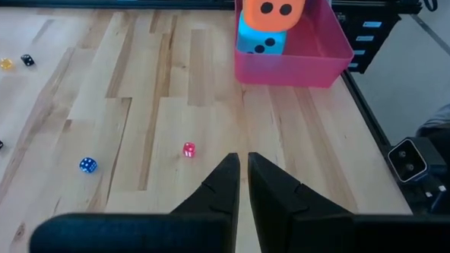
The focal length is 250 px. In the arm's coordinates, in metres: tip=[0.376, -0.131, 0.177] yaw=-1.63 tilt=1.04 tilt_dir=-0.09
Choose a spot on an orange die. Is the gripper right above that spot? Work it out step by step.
Orange die: at (275, 1)
Where the gripper would land: below the picture
Offset right in the picture ≈ 0.066 m
Offset up in the picture ≈ 0.280 m
Picture right, in the arm's axes = (cos(yaw), sin(yaw)) = (cos(-1.63), sin(-1.63)) = (-0.059, -0.998)
Picture up, in the arm's axes = (-sin(yaw), cos(yaw)) = (0.998, -0.059)
Move = offset right · picture right + offset up · picture up = 0.066 · (-0.059, -0.998) + 0.280 · (0.998, -0.059) = (0.276, -0.082) m
New position = tip + move = (0.376, -0.131) + (0.276, -0.082) = (0.652, -0.213) m
Length of the move = √(0.276² + (-0.082)²) = 0.288 m
Lined up (within 0.02 m)? 0.288 ≥ 0.02, so no
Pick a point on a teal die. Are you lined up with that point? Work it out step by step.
Teal die: at (261, 42)
Where the gripper would land: below the picture
Offset right in the picture ≈ 0.059 m
Offset up in the picture ≈ 0.289 m
Picture right, in the arm's axes = (cos(yaw), sin(yaw)) = (cos(-1.63), sin(-1.63)) = (-0.059, -0.998)
Picture up, in the arm's axes = (-sin(yaw), cos(yaw)) = (0.998, -0.059)
Move = offset right · picture right + offset up · picture up = 0.059 · (-0.059, -0.998) + 0.289 · (0.998, -0.059) = (0.285, -0.076) m
New position = tip + move = (0.376, -0.131) + (0.285, -0.076) = (0.661, -0.207) m
Length of the move = √(0.285² + (-0.076)²) = 0.295 m
Lined up (within 0.02 m)? 0.295 ≥ 0.02, so no
